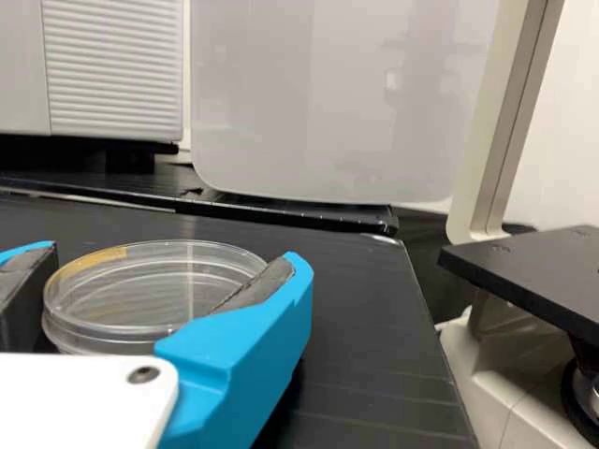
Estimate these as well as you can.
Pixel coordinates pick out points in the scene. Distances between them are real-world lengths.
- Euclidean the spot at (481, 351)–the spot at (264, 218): 201 millimetres
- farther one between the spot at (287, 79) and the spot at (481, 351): The spot at (287, 79)
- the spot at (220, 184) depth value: 388 millimetres
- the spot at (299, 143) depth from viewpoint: 382 millimetres
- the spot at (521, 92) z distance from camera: 292 millimetres
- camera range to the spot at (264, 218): 372 millimetres
